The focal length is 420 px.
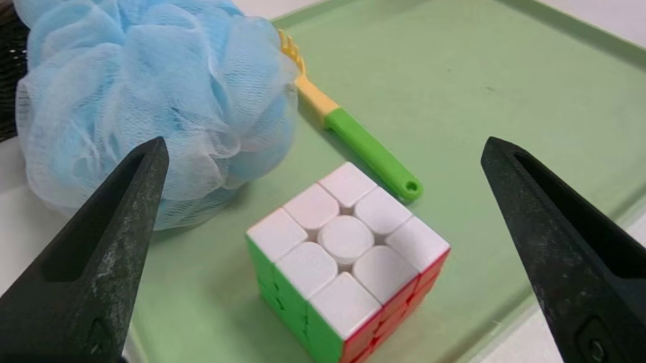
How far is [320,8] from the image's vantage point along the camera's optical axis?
0.35 m

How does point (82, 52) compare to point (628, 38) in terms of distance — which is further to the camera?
point (628, 38)

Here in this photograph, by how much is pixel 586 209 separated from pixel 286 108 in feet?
0.42

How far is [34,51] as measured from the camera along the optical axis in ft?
0.54

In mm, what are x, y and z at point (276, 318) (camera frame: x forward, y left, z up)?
(197, 22, -63)

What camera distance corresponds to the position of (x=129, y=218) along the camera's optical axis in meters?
0.09

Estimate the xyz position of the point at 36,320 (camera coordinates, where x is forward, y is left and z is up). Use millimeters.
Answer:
(63, 45, -22)

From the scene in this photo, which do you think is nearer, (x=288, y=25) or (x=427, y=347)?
(x=427, y=347)

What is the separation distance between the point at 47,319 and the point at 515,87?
1.021ft

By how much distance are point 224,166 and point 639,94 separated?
289 mm

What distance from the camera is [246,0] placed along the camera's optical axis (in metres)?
0.38

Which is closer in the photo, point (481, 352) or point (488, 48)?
point (481, 352)

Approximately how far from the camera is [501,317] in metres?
0.20

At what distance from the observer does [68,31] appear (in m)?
0.16

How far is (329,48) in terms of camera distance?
0.33 m

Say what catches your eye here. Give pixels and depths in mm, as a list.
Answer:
- cube (346, 268): 155 mm
- pouf (147, 79): 160 mm

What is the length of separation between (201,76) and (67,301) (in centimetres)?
11.7

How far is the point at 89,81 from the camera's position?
0.513 feet
